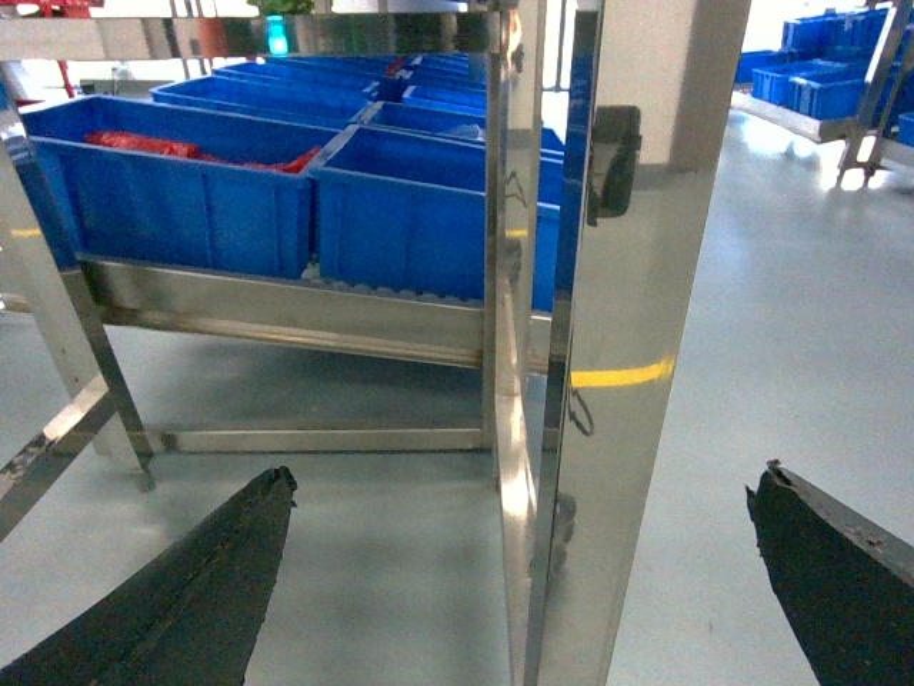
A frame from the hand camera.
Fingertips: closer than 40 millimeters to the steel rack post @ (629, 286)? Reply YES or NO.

NO

